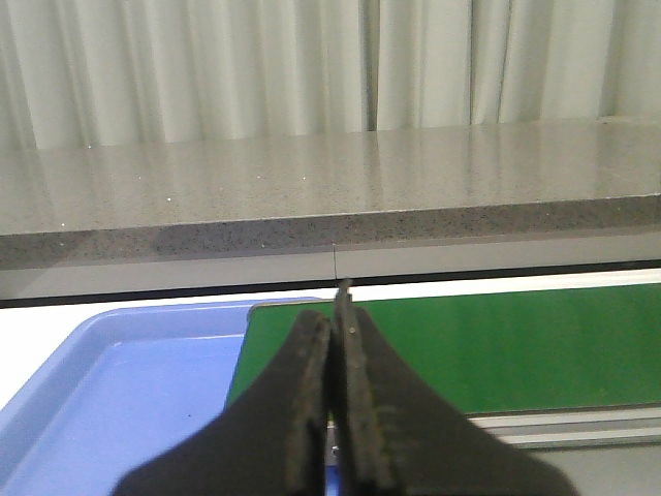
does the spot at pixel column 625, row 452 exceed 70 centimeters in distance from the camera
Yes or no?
No.
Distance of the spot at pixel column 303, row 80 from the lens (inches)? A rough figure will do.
45 inches.
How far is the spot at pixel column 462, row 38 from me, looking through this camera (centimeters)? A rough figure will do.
109 centimeters.
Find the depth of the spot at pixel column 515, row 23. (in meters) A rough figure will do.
1.07 meters.
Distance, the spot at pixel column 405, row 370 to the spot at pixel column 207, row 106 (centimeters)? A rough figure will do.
114 centimeters.
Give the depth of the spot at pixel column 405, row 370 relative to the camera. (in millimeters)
87 millimeters.
